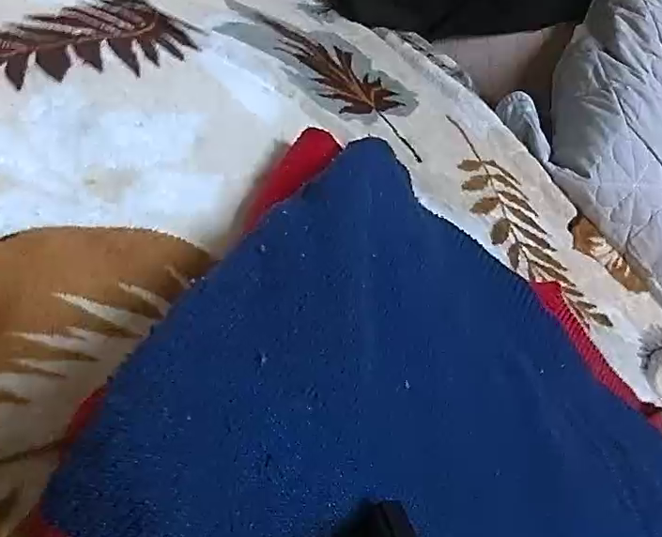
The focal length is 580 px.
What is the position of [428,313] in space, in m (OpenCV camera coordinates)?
(0.032, 0.014, 0.184)

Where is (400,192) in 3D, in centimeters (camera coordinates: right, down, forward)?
(2.7, -3.0, 22.2)

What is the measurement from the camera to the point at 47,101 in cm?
18.4

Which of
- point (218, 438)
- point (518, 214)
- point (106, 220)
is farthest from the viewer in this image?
point (518, 214)

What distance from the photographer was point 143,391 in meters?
0.102

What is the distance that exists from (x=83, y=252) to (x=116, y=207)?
2.5cm

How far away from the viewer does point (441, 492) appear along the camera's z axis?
0.140 m

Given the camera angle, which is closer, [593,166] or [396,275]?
[396,275]

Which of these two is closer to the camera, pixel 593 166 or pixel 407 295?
pixel 407 295

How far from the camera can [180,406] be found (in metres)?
0.105

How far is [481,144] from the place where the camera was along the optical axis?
1.517 ft

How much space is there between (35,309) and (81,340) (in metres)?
0.015

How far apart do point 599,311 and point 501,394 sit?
0.900 feet

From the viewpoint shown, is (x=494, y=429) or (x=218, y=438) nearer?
(x=218, y=438)

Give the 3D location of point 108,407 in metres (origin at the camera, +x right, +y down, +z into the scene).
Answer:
(-0.040, 0.024, 0.096)

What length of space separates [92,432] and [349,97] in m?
0.305

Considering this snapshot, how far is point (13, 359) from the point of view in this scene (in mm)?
120

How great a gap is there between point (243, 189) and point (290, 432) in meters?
0.126

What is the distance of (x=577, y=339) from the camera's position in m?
0.315

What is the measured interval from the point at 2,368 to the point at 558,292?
297 millimetres

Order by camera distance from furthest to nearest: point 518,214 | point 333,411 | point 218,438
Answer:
point 518,214 > point 333,411 > point 218,438

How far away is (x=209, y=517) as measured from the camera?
94 millimetres

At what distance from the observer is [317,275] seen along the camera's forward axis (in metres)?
0.150
